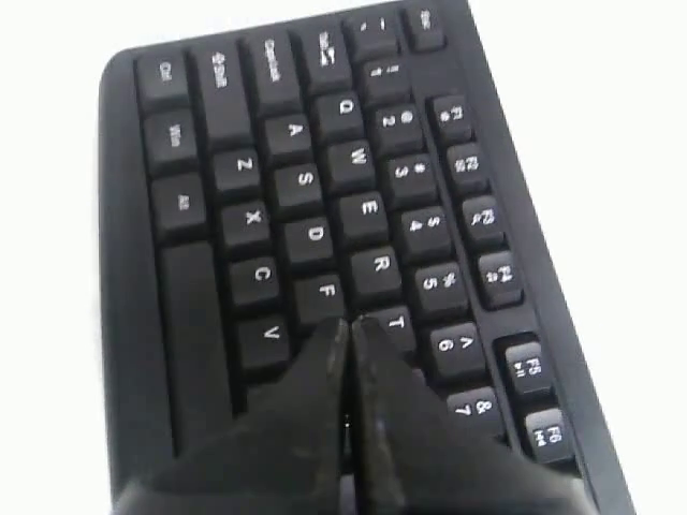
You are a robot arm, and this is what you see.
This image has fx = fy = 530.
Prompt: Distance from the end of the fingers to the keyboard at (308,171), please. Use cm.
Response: 7.9 cm.

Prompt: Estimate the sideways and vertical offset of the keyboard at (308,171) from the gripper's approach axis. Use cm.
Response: Left 1.2 cm and up 3.3 cm.

